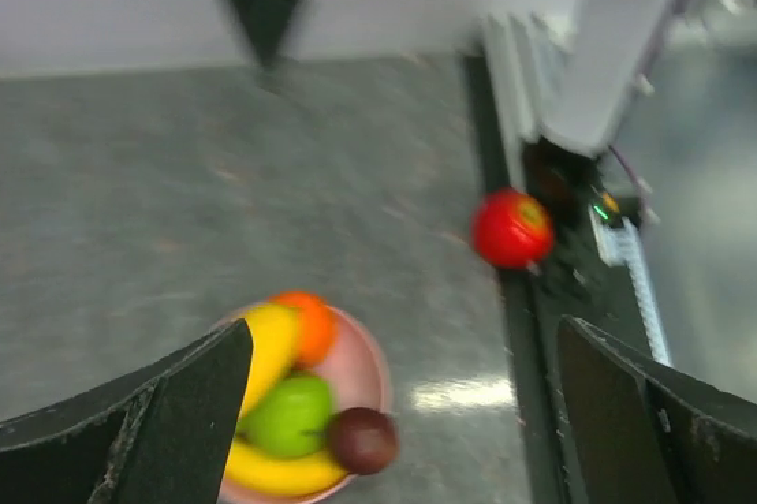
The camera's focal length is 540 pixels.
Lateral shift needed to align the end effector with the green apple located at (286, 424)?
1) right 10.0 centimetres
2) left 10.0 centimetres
2
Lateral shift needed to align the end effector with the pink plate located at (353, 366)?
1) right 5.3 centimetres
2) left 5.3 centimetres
2
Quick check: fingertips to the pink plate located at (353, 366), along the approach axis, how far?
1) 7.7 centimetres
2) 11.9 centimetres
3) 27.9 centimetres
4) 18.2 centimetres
4
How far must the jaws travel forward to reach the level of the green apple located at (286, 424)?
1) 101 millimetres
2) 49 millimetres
1
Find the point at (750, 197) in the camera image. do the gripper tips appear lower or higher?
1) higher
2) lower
2
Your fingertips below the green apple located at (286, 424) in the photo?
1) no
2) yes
1
